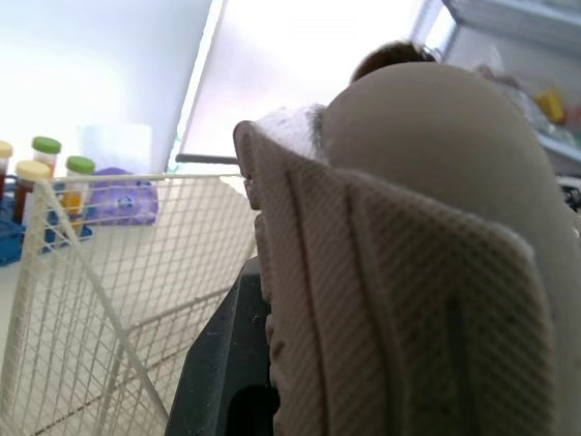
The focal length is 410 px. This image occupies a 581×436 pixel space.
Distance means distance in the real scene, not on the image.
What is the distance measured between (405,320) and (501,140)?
0.116 ft

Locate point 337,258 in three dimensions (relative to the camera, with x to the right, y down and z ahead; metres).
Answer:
(0.007, 0.006, 0.065)

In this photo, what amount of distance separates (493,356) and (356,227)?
2.7 centimetres

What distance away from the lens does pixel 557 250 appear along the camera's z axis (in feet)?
0.212

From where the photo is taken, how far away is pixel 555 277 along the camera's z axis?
6.3 cm

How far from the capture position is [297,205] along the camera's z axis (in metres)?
0.071

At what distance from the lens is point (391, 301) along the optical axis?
6.1 centimetres

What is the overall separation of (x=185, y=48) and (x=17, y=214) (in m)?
0.666

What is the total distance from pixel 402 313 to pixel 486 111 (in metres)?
0.040

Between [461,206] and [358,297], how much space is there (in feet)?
0.071

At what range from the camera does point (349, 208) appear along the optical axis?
0.063 meters

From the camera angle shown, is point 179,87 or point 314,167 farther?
point 179,87

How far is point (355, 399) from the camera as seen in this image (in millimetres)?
63

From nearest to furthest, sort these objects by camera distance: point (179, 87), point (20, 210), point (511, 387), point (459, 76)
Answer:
point (511, 387) → point (459, 76) → point (20, 210) → point (179, 87)

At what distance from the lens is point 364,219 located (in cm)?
6.2

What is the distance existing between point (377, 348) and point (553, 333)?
26 millimetres

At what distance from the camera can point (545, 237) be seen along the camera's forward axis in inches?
2.53

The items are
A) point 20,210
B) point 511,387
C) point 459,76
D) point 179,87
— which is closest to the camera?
point 511,387

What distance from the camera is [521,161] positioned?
0.068m

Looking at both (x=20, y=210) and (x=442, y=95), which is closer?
(x=442, y=95)

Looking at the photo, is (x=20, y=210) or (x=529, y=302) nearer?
(x=529, y=302)

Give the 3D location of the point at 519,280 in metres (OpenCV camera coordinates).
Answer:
(0.032, 0.009, 0.057)

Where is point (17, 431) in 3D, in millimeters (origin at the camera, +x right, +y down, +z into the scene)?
(-205, 160, 298)
